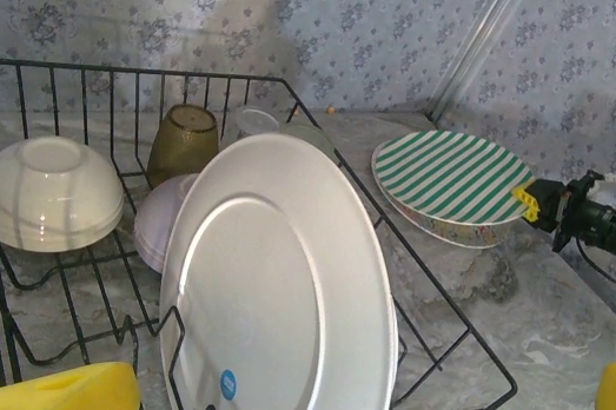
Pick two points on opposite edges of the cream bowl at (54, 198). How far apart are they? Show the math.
Actual span: about 10.1 cm
Edge pixels: (44, 136), (63, 251)
Apparent span = sqrt((63 - 44)^2 + (251 - 136)^2) = 117 px
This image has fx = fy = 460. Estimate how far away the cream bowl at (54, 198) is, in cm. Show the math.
Distance from the camera = focal length * actual span / apparent span = 460 * 10.1 / 117 = 39.7 cm
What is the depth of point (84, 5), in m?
0.51
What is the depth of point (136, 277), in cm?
43.9
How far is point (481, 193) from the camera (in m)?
0.72
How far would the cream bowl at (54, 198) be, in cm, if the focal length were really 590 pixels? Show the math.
Distance from the camera = focal length * actual span / apparent span = 590 * 10.1 / 117 = 50.9 cm
